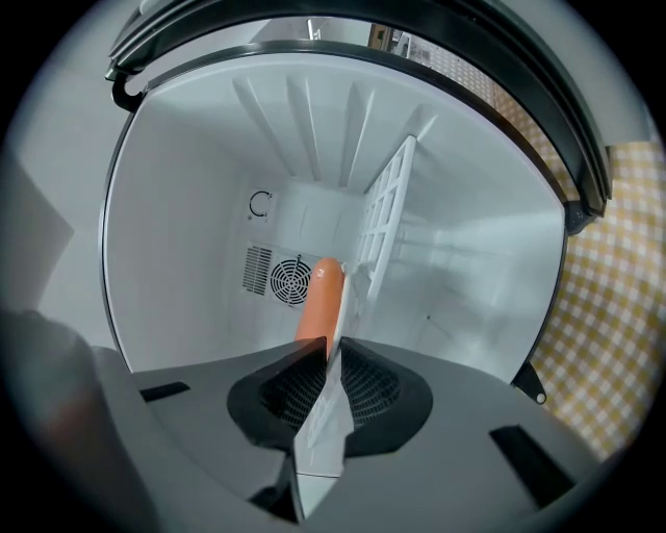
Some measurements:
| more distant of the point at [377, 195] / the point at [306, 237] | The point at [306, 237]. |
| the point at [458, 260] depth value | 21.2 cm. |
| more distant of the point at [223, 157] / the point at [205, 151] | The point at [223, 157]. |
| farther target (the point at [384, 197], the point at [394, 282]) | The point at [394, 282]. |
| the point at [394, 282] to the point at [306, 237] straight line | 18.2 cm. |
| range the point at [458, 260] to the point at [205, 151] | 39.1 cm. |
